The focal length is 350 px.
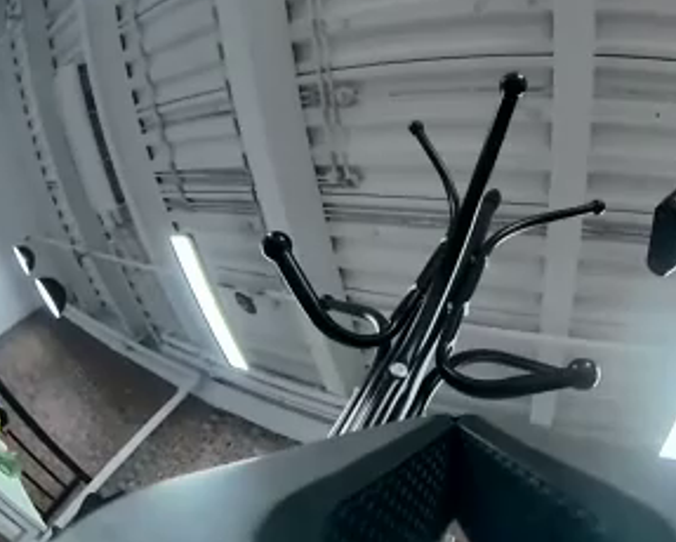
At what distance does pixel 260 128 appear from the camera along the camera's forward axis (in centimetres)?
191.1

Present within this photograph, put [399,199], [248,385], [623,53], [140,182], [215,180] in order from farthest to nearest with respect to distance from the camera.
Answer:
1. [248,385]
2. [140,182]
3. [215,180]
4. [399,199]
5. [623,53]

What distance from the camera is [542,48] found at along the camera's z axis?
1.213 metres

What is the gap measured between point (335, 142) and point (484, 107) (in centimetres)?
93.1

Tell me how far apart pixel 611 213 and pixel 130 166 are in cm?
377.7

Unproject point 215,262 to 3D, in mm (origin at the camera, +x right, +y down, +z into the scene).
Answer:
(-1173, -68, 3507)

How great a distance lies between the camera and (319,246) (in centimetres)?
245.0

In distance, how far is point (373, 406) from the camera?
0.774 ft

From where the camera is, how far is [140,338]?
4.991 m

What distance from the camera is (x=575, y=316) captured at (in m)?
1.811

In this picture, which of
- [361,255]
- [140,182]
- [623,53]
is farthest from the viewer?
[140,182]

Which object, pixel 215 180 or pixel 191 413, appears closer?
pixel 215 180

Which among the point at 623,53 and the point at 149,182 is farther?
the point at 149,182

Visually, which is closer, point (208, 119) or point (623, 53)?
point (623, 53)

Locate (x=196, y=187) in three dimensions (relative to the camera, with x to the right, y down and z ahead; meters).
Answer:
(-1.230, -0.687, 3.073)

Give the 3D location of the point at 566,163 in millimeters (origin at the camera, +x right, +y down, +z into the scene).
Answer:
(928, -448, 1217)

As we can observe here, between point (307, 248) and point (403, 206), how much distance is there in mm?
695

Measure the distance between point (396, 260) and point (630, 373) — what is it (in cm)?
177.3

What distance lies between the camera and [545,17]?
1135mm

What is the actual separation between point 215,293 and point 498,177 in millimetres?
2047

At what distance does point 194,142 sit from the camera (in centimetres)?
280.2

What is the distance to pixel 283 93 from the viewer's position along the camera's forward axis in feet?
6.431

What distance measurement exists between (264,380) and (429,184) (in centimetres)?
252.1
